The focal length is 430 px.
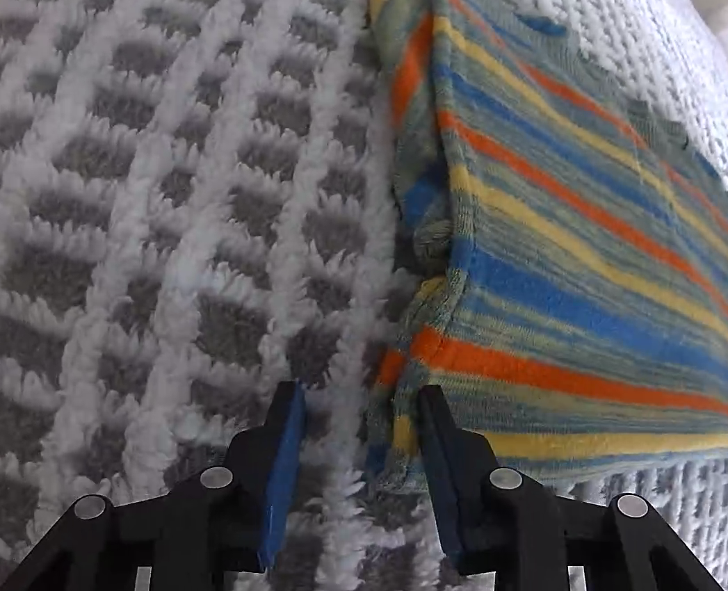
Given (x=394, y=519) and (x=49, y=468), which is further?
(x=394, y=519)

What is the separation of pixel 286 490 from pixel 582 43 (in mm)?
293

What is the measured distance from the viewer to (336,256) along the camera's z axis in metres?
0.114

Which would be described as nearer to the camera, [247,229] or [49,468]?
[49,468]

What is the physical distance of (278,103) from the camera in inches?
4.62

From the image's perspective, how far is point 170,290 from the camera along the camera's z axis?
0.307ft

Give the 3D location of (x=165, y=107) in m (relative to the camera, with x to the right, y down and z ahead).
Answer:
(-0.055, -0.052, 0.102)

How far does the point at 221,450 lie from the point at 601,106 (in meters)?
0.242

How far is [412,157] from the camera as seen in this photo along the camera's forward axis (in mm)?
134

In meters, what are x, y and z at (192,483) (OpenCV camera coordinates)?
(-0.031, 0.034, 0.068)

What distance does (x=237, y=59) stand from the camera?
0.115 metres

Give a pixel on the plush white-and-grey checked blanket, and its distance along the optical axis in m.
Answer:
[84, 176], 0.089 m

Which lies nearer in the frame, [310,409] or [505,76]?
[310,409]

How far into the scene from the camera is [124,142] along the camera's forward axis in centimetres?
9.5

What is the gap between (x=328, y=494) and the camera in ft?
0.321

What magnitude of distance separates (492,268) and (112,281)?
109 mm

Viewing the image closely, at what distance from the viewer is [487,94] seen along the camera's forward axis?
0.152 metres

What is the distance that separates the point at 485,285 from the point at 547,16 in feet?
0.672
